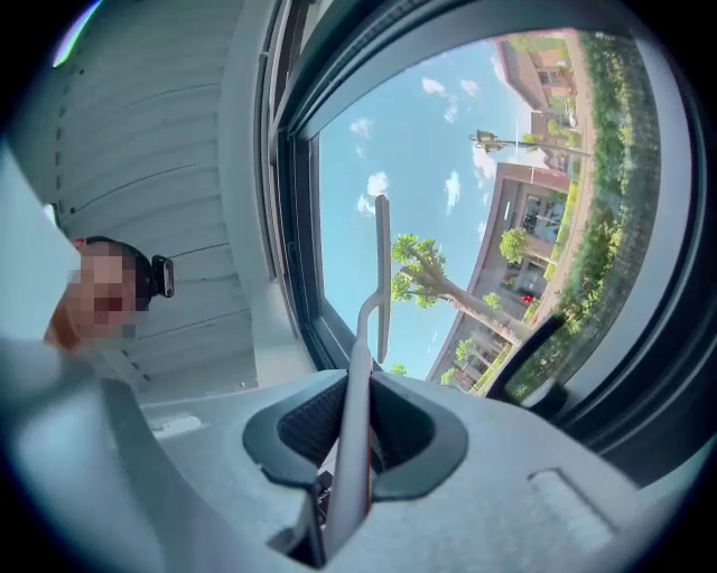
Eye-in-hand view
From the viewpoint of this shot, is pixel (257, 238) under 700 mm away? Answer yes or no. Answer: No
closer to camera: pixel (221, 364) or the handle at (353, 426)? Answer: The handle at (353, 426)
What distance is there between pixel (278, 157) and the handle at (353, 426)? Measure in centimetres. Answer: Roughly 65.6 cm
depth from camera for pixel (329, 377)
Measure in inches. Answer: Roughly 3.5 in
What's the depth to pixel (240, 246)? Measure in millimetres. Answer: Roughly 1119 mm
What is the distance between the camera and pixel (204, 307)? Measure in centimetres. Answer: Roughly 126.8 cm
